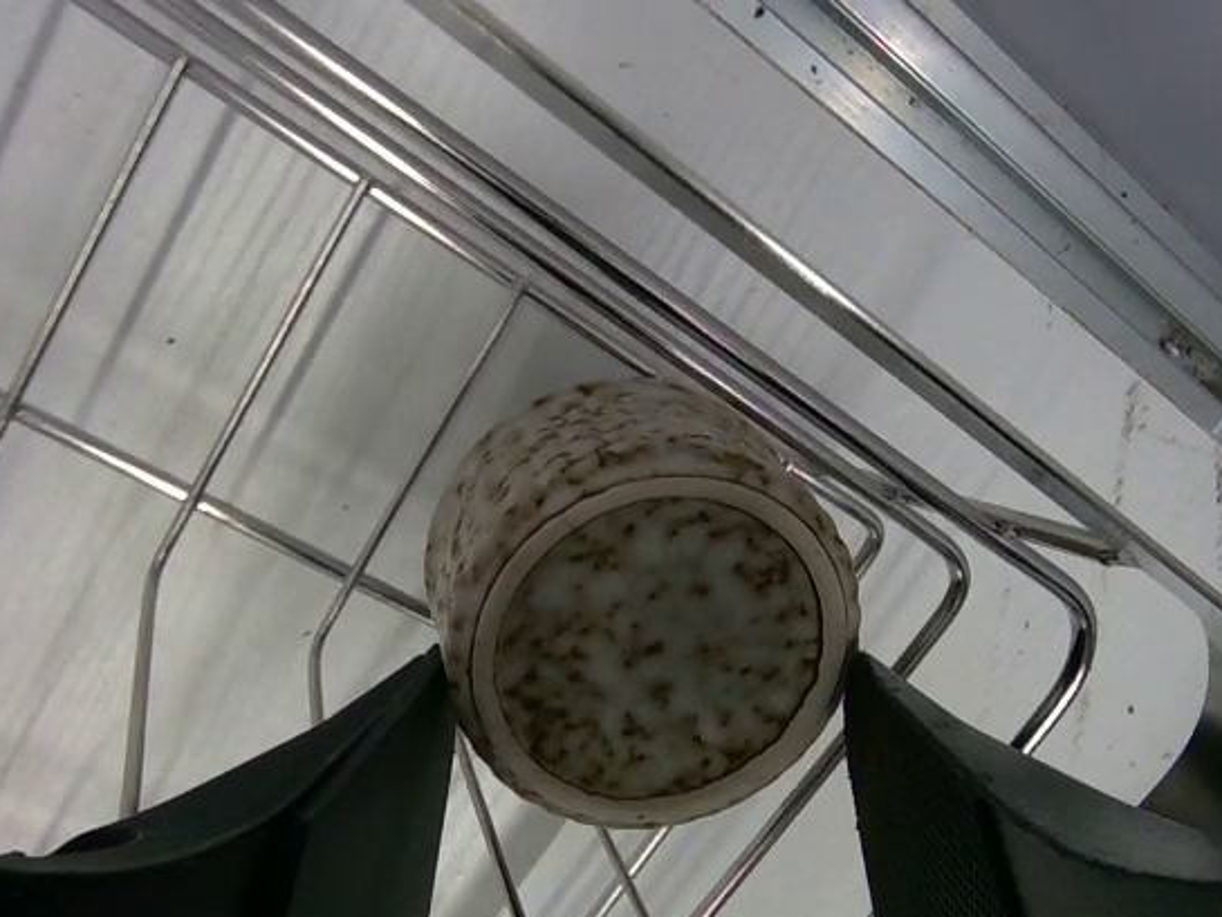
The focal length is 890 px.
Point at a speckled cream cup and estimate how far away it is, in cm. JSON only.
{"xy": [642, 595], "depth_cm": 13.2}
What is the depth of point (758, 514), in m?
0.13
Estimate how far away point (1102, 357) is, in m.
0.21
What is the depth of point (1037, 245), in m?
0.21
